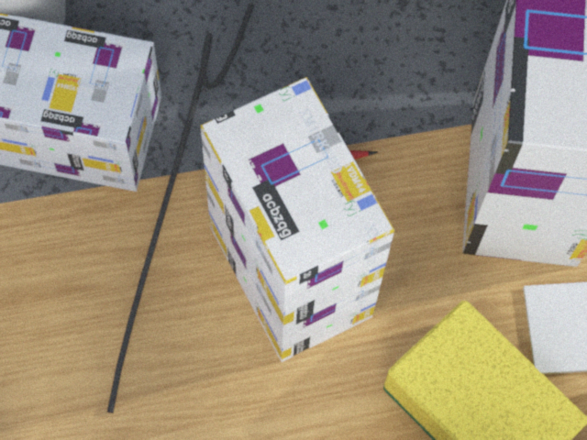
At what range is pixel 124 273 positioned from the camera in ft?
2.819

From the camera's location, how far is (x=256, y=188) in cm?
71.6

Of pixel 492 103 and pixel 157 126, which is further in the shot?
pixel 157 126

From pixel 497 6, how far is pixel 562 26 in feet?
0.661

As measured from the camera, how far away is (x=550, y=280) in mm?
863

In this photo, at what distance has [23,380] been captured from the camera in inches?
32.86

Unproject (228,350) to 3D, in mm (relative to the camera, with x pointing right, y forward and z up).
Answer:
(-38, 844, -78)

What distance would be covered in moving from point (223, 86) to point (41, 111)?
137 mm

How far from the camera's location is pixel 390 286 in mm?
860

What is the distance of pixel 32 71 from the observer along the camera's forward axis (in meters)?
0.823

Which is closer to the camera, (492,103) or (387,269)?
(492,103)

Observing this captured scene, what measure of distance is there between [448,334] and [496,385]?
3.9 cm

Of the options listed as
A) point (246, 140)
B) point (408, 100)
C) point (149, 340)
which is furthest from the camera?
point (408, 100)

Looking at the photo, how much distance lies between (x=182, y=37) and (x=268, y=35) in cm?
5.6

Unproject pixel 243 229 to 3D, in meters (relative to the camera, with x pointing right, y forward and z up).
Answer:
(-0.026, 0.749, -0.005)

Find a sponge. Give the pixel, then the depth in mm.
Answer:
[478,386], 799 mm

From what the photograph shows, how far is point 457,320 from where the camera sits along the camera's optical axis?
81.2 centimetres

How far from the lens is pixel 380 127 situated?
89.7 centimetres
